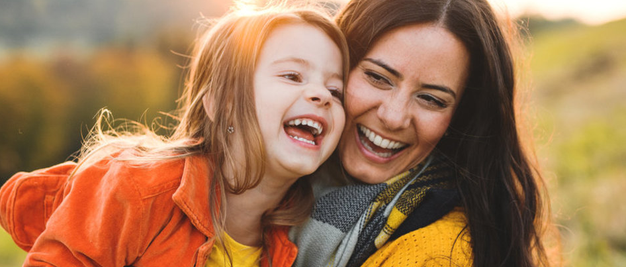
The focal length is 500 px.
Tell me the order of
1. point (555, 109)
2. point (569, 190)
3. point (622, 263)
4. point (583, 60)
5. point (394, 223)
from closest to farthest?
point (394, 223) < point (622, 263) < point (569, 190) < point (555, 109) < point (583, 60)

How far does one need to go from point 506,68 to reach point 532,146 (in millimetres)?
479

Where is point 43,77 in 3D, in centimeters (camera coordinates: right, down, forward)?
(-2210, -462, 4270)

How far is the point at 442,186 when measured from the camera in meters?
2.22

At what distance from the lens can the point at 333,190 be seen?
230 cm

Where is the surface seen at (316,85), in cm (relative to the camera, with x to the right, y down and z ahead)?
(2, -20, 207)

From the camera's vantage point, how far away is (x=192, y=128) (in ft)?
7.50

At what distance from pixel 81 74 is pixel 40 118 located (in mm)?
7151

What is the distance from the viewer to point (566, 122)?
10.7 meters

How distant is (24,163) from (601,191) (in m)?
39.3

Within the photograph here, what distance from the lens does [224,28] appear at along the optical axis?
229 centimetres

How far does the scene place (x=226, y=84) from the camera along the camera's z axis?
2.15 meters

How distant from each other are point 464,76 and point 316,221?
917 mm

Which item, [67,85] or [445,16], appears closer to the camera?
[445,16]

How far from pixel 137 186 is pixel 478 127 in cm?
150

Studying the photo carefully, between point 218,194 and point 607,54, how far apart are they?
2080 centimetres

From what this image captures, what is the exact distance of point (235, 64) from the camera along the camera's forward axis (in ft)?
6.98

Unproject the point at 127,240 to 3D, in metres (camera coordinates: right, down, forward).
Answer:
(-0.66, 0.38, 1.82)

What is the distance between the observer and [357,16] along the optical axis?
2305 mm

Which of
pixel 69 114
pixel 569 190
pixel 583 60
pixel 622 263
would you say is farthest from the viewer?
pixel 69 114

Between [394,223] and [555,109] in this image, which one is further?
[555,109]

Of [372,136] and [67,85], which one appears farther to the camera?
[67,85]

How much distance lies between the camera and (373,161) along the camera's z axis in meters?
2.24
